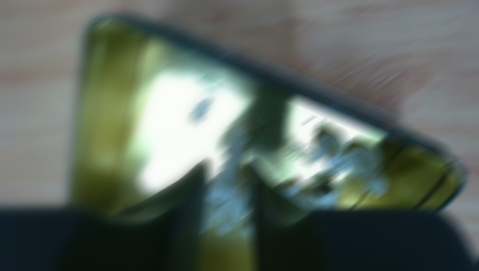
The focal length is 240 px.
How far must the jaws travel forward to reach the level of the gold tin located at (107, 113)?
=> 18 mm
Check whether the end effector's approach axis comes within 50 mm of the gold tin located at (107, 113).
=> Nope
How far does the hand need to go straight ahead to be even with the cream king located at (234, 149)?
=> 12 mm
